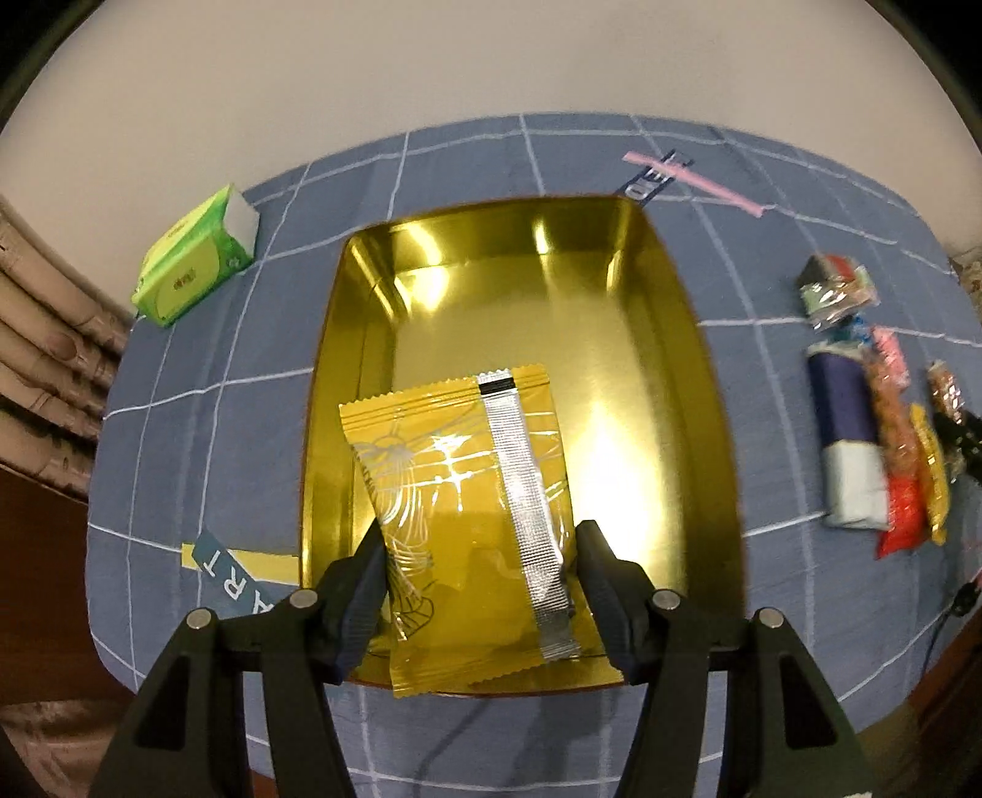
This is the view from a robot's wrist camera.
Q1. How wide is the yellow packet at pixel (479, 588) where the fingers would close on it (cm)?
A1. 5.3 cm

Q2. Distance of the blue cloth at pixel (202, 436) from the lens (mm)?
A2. 224 mm

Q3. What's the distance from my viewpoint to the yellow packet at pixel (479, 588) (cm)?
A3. 9.7 cm

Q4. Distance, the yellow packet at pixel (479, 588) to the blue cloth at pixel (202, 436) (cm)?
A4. 24.6 cm

